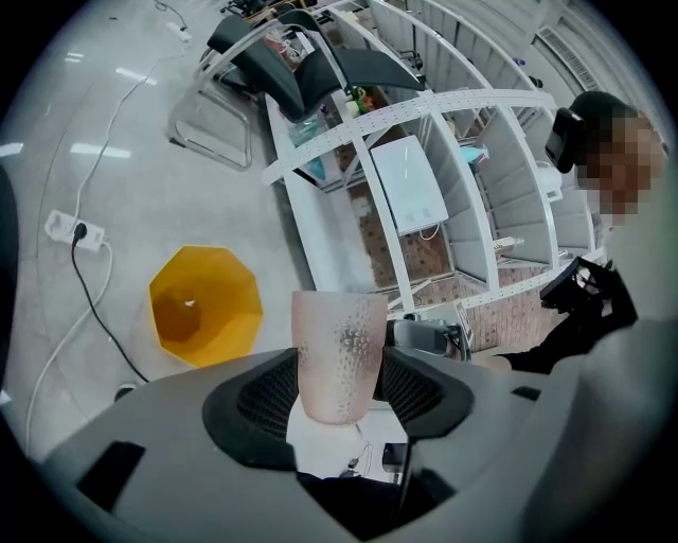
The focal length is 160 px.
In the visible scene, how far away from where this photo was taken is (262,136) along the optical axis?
3.062ft

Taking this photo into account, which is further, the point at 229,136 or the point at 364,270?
the point at 364,270

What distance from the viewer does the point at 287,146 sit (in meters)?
0.88

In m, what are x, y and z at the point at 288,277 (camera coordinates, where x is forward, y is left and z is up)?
(0.847, 0.283, -0.042)

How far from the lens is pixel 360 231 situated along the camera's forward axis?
57.69 inches

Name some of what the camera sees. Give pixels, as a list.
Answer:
- black chair (308,52)
- bin (203,301)
- cable (77,269)
- pale pink dimpled cup (336,355)

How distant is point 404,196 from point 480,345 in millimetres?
1679

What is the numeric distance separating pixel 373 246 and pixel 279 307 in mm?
1013

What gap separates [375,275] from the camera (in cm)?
146.3

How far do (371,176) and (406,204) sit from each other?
225mm

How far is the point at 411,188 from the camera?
2.381 ft

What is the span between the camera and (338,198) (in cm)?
145.8

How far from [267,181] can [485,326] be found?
2230 mm

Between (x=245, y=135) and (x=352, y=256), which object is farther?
(x=352, y=256)

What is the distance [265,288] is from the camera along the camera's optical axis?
2.239 feet

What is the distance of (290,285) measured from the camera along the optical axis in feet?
2.75

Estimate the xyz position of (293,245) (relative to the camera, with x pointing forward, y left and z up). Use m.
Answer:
(0.970, 0.292, 0.151)

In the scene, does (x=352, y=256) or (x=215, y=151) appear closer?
(x=215, y=151)
